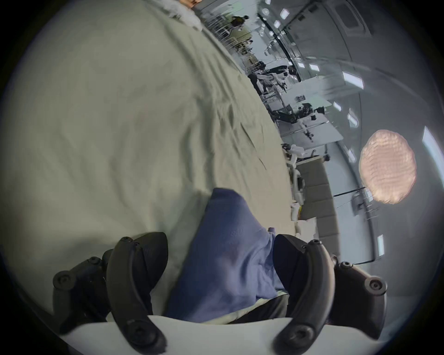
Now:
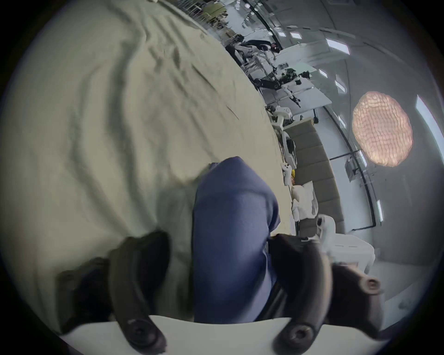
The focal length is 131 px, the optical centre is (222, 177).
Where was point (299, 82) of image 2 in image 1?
[314, 118]
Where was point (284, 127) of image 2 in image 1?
[297, 163]
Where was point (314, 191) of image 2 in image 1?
[317, 226]
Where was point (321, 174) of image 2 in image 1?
[325, 211]
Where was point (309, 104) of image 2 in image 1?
[321, 139]
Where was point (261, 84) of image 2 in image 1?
[278, 116]
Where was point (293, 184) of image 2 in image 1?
[298, 219]
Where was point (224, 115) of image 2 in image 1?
[258, 168]
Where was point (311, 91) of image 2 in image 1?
[325, 126]
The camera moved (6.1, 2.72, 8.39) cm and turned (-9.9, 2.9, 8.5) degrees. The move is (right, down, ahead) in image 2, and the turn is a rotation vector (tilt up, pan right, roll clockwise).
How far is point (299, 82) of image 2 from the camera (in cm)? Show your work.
In image 1: (314, 118)
Lens distortion: too large to triangulate
Estimated depth ≈ 176.2 cm
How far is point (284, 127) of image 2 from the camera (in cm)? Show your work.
In image 1: (297, 163)
Lens distortion: too large to triangulate
Estimated depth ≈ 120.0 cm
